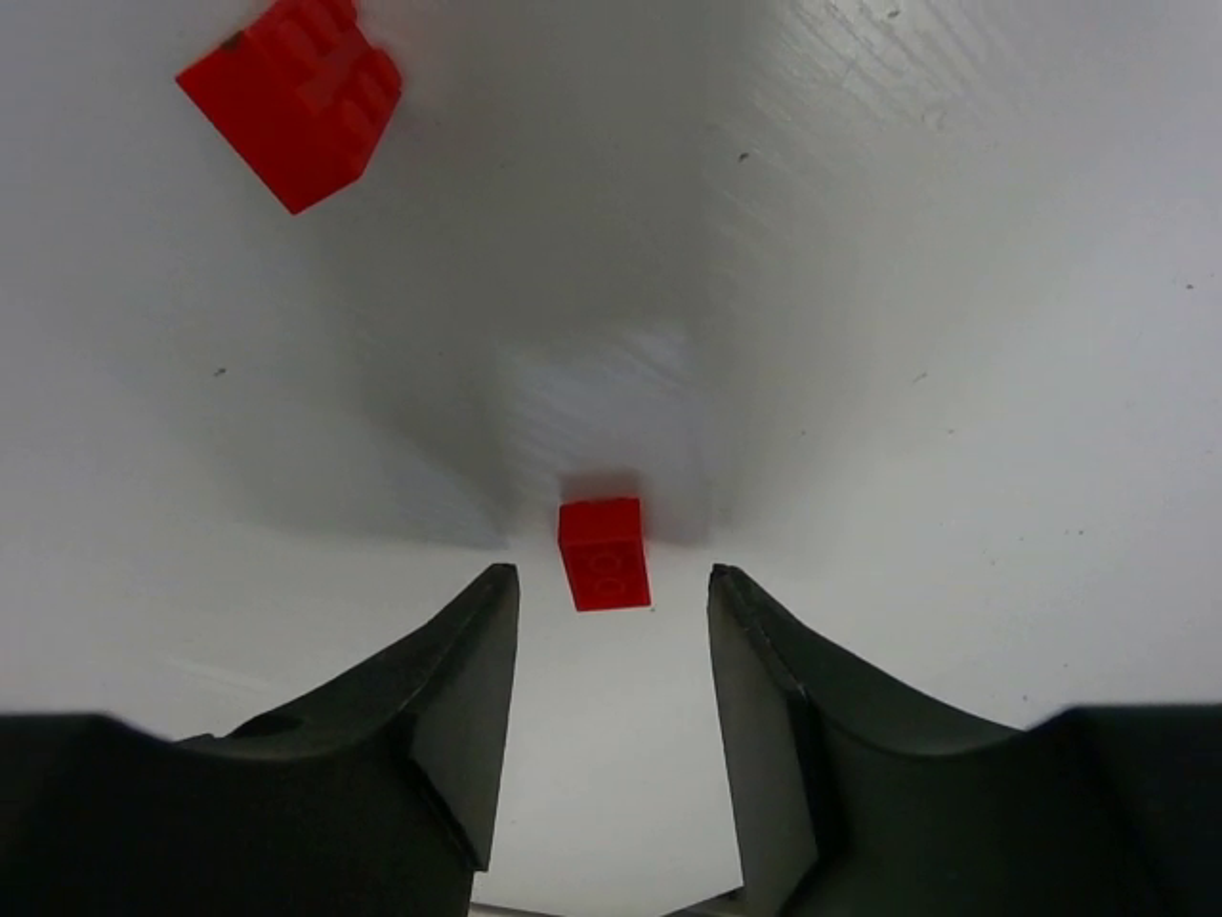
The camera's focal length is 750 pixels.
<question>What's the small red lego near (606,554)'s width?</question>
<answer>About 0.015m.</answer>
<question>How far does the camera sit from the larger red lego near (293,98)?</question>
<answer>About 0.071m.</answer>
<question>What distance is the small red lego near (606,554) from the camera at?</question>
<answer>About 0.139m.</answer>
